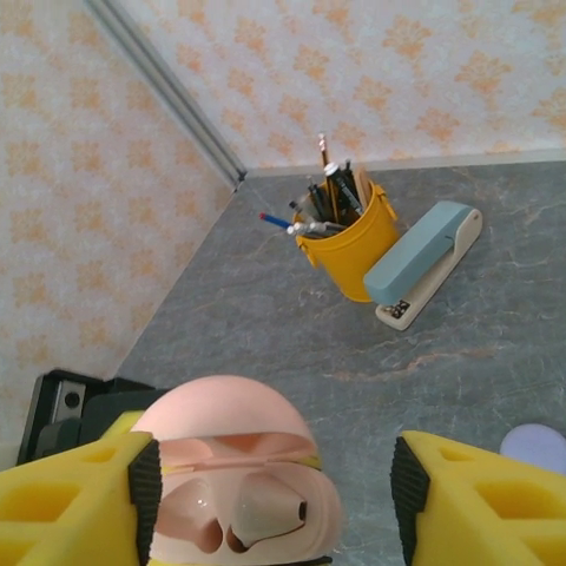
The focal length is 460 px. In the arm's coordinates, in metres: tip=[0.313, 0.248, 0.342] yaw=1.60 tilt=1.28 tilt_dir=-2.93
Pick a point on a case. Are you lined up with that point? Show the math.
Case: pixel (229, 430)
Spot straight below the gripper: (312, 477)
Offset right in the picture ≈ -0.011 m
Offset up in the picture ≈ 0.006 m
Picture right, in the arm's axes = (cos(yaw), sin(yaw)) = (cos(1.60), sin(1.60)) = (-0.029, 1.000)
Picture up, in the arm's axes = (-sin(yaw), cos(yaw)) = (-1.000, -0.029)
Move = offset right * picture right + offset up * picture up = -0.011 * (-0.029, 1.000) + 0.006 * (-1.000, -0.029) = (-0.006, -0.011) m
Goal = tip + move = (0.313, 0.248) + (-0.006, -0.011) = (0.307, 0.237) m
Length of the move = sqrt((-0.006)^2 + (-0.011)^2) = 0.013 m
Lined up (within 0.02 m)? 0.013 < 0.02, so yes
